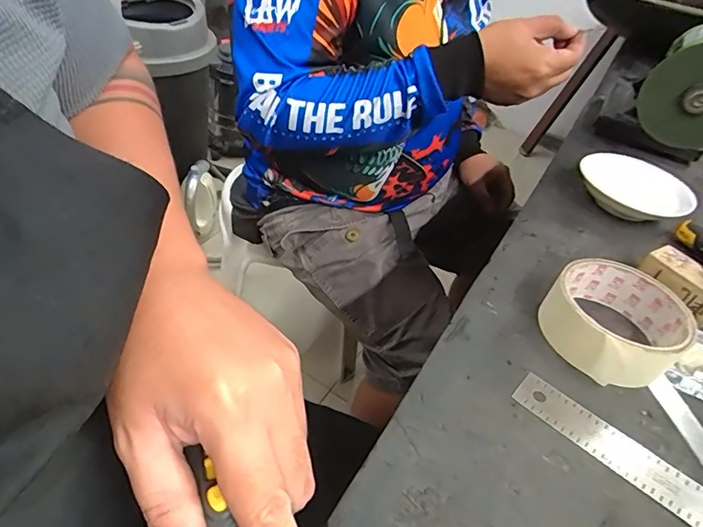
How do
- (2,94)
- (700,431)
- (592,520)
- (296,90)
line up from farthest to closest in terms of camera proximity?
(296,90) > (700,431) > (592,520) > (2,94)

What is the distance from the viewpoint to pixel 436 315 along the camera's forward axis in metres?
0.688

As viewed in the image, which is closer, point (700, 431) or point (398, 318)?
point (700, 431)

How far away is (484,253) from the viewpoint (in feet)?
3.039

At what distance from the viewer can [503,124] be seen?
236.5cm

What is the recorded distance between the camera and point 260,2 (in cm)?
48.9

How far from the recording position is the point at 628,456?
29.0 centimetres

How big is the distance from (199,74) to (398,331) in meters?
1.031

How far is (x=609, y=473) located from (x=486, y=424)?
2.76 inches

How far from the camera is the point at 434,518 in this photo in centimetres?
24.3

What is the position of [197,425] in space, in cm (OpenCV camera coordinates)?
(-6.4, 6.7, 19.1)

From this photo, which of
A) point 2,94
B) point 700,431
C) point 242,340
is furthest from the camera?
point 700,431

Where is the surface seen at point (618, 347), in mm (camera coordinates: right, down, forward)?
(161, 51, 305)

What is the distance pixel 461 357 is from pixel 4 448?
0.838ft

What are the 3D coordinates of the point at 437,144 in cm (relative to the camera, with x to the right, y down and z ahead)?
(12.1, -17.1, 69.1)

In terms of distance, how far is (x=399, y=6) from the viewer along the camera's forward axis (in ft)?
1.806

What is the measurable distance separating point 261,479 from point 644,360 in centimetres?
24.9

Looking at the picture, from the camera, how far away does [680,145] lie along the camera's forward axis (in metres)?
0.548

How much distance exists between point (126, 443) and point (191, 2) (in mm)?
1430

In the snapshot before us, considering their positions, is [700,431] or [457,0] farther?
[457,0]

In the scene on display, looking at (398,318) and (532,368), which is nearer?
(532,368)

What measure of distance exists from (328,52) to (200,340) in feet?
1.348

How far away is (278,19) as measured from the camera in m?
0.492
